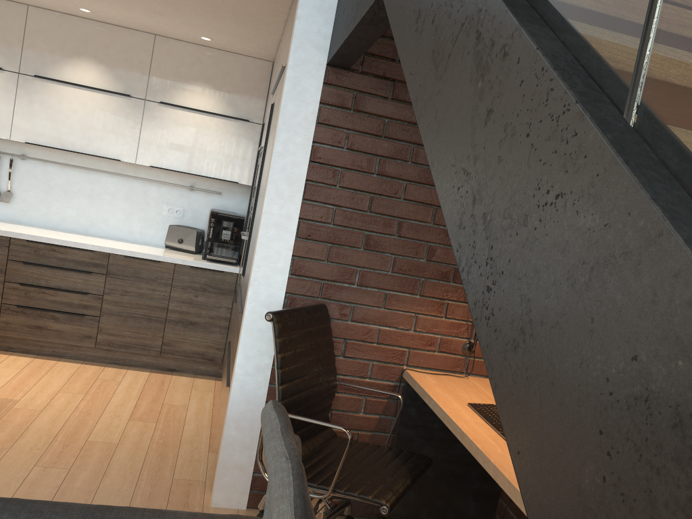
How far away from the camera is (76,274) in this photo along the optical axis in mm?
4180

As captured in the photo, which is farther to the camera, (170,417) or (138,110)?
(138,110)

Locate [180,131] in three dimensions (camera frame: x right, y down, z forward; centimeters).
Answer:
(-123, -95, 445)

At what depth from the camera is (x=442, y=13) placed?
1.01m

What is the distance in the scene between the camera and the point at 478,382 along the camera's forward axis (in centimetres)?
276

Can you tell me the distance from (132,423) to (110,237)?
6.08 feet

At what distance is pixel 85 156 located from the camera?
4646 mm

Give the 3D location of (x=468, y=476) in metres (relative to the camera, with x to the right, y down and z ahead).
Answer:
(0.59, 1.04, 2.87)

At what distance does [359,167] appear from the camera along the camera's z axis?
2625mm

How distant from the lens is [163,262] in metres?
4.28

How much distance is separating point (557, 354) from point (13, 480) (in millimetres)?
2784

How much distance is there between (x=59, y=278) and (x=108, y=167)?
1.00 metres

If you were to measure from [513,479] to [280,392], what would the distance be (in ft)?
2.87

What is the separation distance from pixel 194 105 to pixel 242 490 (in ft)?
9.42

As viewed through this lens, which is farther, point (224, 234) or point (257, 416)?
point (224, 234)

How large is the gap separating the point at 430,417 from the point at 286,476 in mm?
1943

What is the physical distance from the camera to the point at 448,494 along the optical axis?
2.86 metres

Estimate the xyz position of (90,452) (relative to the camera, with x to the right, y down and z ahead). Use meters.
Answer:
(-1.27, 0.96, 2.97)

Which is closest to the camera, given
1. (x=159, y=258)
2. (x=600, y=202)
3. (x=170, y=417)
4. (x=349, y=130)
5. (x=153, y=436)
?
(x=600, y=202)

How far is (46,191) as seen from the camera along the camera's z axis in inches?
182

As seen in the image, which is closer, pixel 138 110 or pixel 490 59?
pixel 490 59

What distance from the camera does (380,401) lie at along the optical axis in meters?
2.77

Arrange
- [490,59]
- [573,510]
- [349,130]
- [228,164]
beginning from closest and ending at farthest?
1. [573,510]
2. [490,59]
3. [349,130]
4. [228,164]
